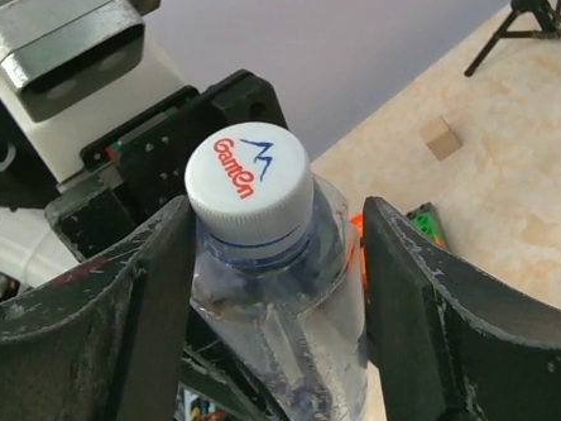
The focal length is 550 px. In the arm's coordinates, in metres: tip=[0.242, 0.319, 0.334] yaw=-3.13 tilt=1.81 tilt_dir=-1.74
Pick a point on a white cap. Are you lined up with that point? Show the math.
White cap: pixel (249, 180)
Going straight down, the gripper lands at: (281, 209)
Offset right in the picture ≈ 0.006 m (as if seen from straight overhead; perspective puts the point's pixel left of the landing spot)
Offset up in the picture ≈ -0.011 m (as if seen from straight overhead; perspective puts the point's pixel above the landing spot)
Picture right, in the arm's axes = (cos(yaw), sin(yaw)) = (cos(-3.13), sin(-3.13)) = (-1.000, -0.012)
Picture up, in the arm's axes = (-sin(yaw), cos(yaw)) = (0.012, -1.000)
Move = offset right * picture right + offset up * picture up = 0.006 * (-1.000, -0.012) + (-0.011) * (0.012, -1.000) = (-0.006, 0.011) m
Target = tip + move = (0.242, 0.319) + (-0.006, 0.011) = (0.236, 0.330) m
Length of the move = sqrt((-0.006)^2 + 0.011^2) = 0.013 m
Lined up (within 0.02 m)? 0.013 < 0.02, so yes
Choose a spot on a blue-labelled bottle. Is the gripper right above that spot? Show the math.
Blue-labelled bottle: pixel (278, 268)
Going straight down, the gripper lands at: (281, 209)
Offset right in the picture ≈ -0.001 m
Offset up in the picture ≈ -0.019 m
Picture right, in the arm's axes = (cos(yaw), sin(yaw)) = (cos(-3.13), sin(-3.13)) = (-1.000, -0.012)
Picture up, in the arm's axes = (-sin(yaw), cos(yaw)) = (0.012, -1.000)
Move = offset right * picture right + offset up * picture up = -0.001 * (-1.000, -0.012) + (-0.019) * (0.012, -1.000) = (0.001, 0.019) m
Target = tip + move = (0.242, 0.319) + (0.001, 0.019) = (0.243, 0.338) m
Length of the move = sqrt(0.001^2 + 0.019^2) = 0.019 m
Lined up (within 0.02 m)? 0.019 < 0.02, so yes
